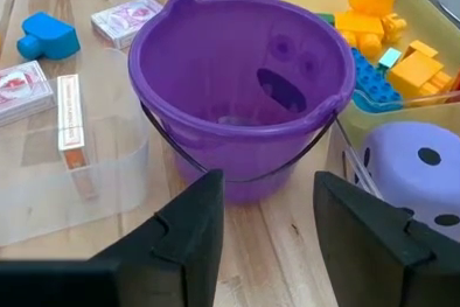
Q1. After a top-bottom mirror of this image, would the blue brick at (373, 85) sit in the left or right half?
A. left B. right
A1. B

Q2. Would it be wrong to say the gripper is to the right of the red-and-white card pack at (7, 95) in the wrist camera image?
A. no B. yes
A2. A

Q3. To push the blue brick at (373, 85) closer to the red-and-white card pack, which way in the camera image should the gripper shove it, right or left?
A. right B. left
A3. B

